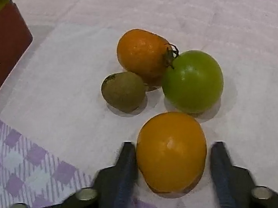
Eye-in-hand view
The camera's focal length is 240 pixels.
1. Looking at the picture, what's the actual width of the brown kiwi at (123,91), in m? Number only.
0.029
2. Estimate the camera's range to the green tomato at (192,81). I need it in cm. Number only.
12.3
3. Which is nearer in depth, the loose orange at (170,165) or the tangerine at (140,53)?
loose orange
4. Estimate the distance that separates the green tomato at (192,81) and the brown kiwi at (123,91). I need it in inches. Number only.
1.6
